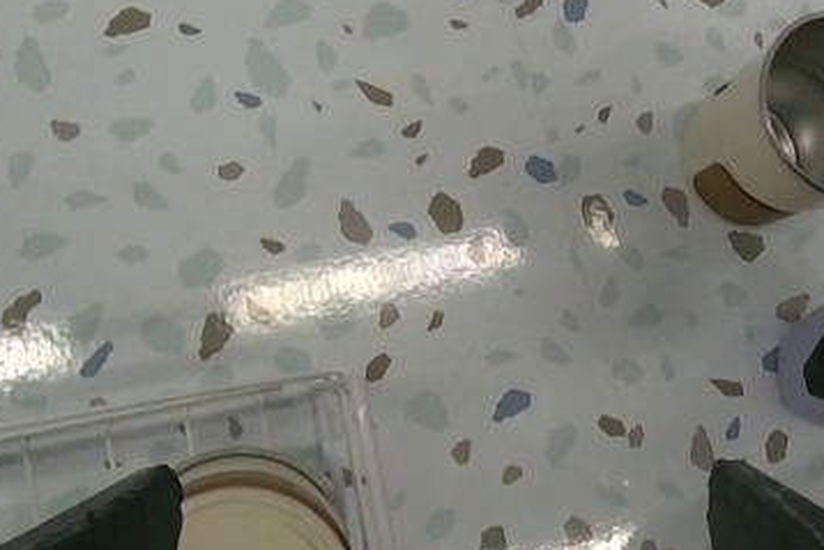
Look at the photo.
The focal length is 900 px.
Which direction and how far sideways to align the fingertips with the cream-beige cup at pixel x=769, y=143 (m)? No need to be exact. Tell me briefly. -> 0.12 m to the right or so.
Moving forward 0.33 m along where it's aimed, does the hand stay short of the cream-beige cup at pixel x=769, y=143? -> no
